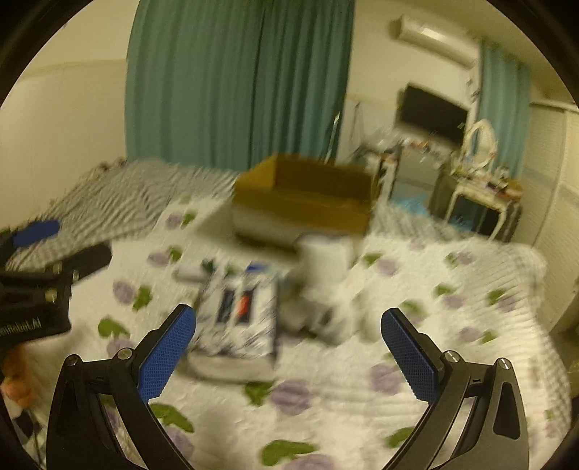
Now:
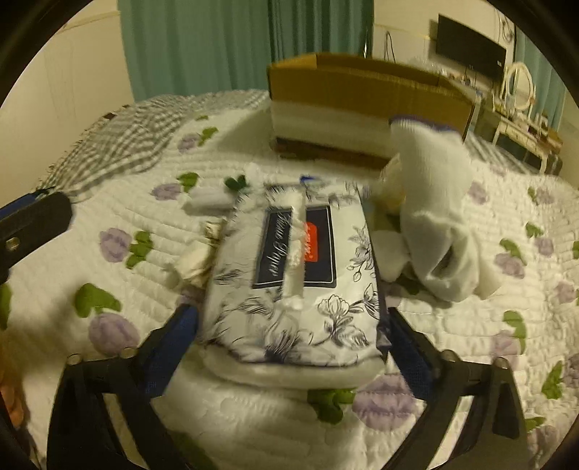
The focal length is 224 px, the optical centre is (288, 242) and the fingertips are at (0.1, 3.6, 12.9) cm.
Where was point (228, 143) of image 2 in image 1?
[204, 229]
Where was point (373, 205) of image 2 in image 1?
[291, 285]
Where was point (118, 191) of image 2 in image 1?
[124, 253]
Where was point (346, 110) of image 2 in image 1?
[282, 219]
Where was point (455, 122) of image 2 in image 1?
[355, 228]
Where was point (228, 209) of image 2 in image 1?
[202, 281]
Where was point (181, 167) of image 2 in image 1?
[169, 243]
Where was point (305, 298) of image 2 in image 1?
[237, 329]
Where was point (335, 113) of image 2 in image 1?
[276, 219]
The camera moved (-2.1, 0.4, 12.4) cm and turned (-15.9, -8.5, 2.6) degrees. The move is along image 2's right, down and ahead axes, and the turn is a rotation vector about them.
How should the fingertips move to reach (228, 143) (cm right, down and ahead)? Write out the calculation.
Match in image 1: (204, 229)
Lens distortion: too large to triangulate
Estimated depth: about 27.3 cm
Right of the camera: about -8.1 cm
Down from the camera: about -13.3 cm
From the fingertips = (right, down, depth) - fingertips = (-8.1, -13.3, 27.3) - (0.1, 3.6, 12.9) = (-8.2, -16.9, 14.4) cm
If I closed now, would that point be between the fingertips? no
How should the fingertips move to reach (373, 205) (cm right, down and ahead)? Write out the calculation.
Match in image 1: (291, 285)
Lens distortion: too large to triangulate
Estimated depth: about 17.8 cm
Right of the camera: about 7.2 cm
Down from the camera: about -3.1 cm
From the fingertips = (right, down, depth) - fingertips = (7.2, -3.1, 17.8) - (0.1, 3.6, 12.9) = (7.1, -6.7, 4.9) cm
If I closed now, would that point be between the fingertips? no
